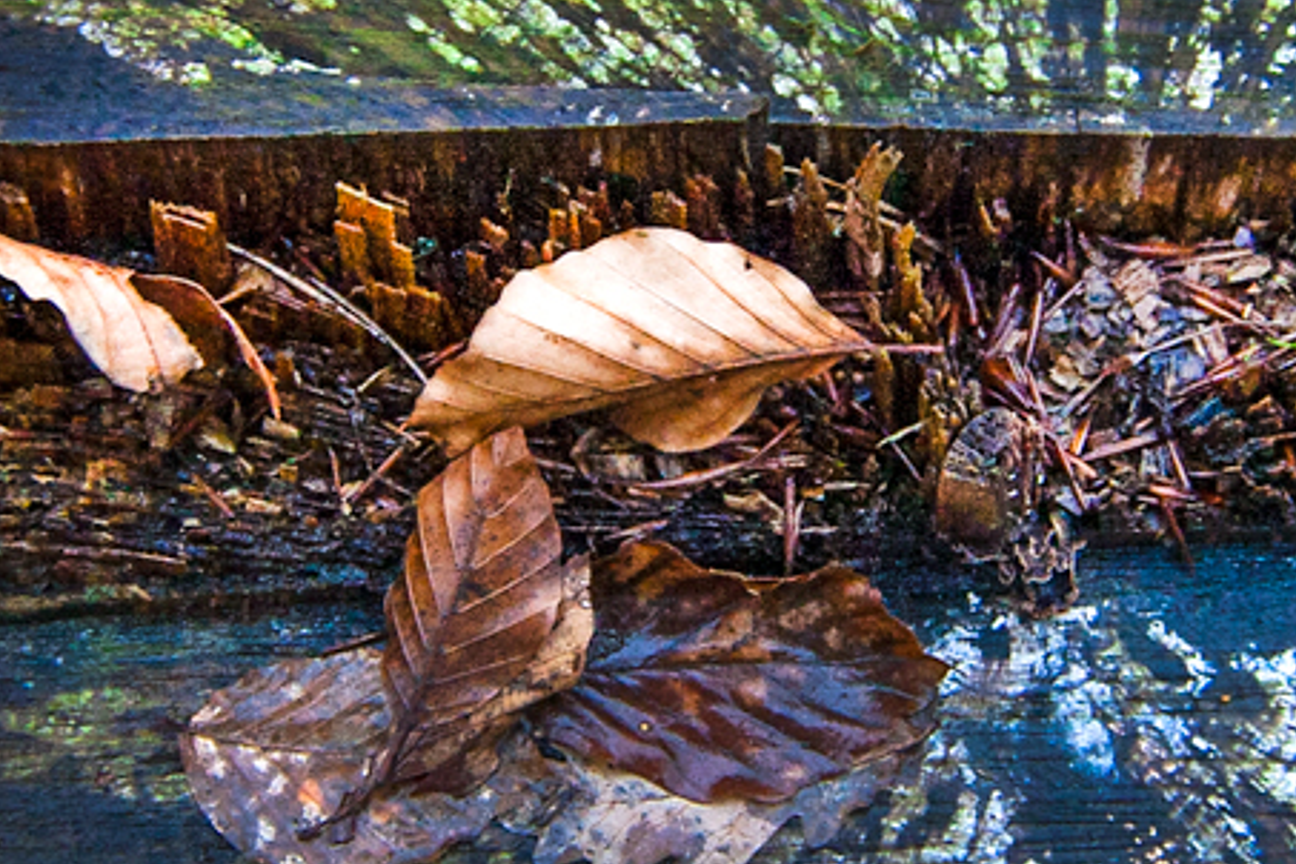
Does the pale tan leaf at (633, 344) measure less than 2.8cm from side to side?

No

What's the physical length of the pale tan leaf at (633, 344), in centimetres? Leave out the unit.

7.2

